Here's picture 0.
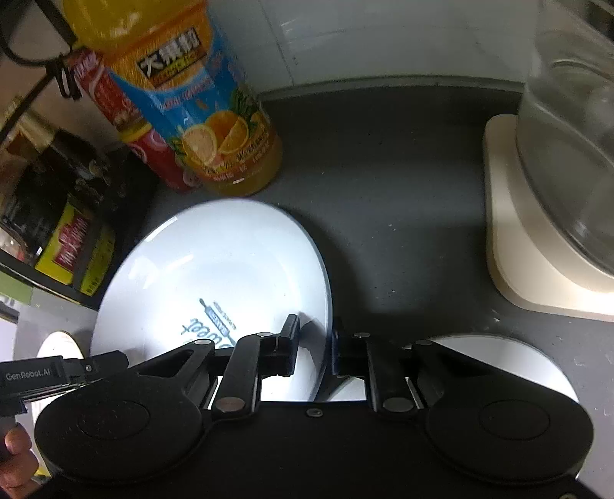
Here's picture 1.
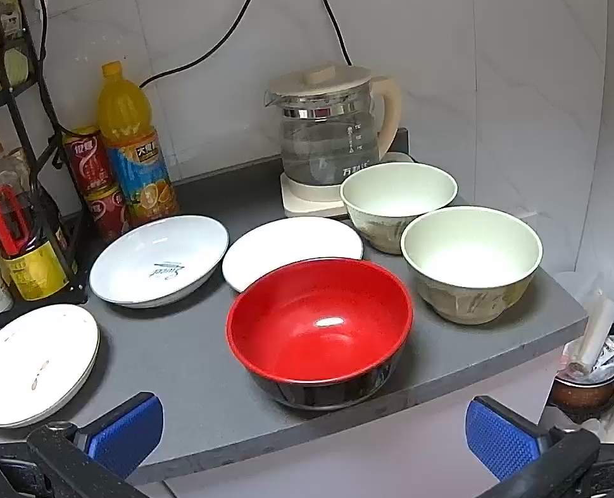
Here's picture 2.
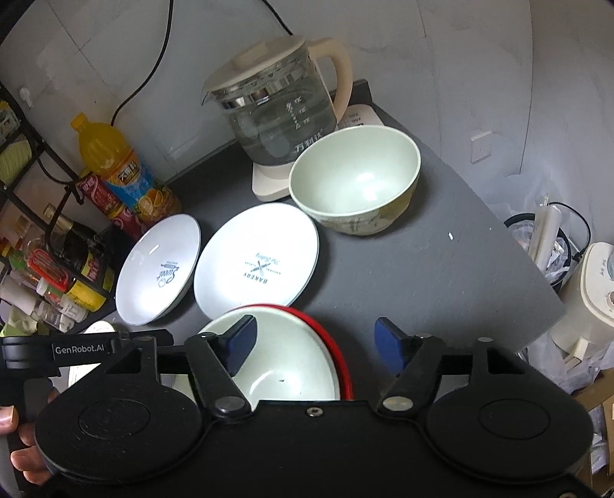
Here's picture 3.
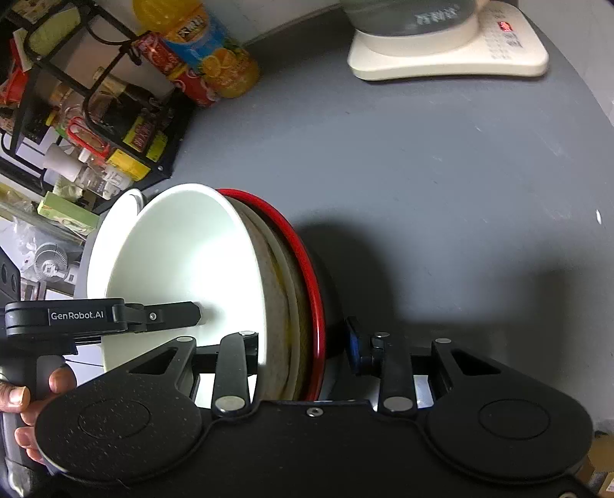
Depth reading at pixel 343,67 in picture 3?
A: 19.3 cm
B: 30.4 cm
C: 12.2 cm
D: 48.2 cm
B
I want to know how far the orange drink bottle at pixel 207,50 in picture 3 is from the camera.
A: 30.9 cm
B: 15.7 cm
A
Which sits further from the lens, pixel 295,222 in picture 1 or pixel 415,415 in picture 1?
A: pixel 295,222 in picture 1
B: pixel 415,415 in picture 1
A
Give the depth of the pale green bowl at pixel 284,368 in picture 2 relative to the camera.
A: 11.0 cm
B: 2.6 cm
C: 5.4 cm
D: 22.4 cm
D
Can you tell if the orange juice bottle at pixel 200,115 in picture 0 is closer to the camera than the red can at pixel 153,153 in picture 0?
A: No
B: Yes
B
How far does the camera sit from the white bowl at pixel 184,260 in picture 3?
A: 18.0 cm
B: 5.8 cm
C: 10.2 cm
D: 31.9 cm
A
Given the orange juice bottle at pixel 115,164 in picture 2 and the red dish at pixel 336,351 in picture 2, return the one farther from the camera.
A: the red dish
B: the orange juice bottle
B
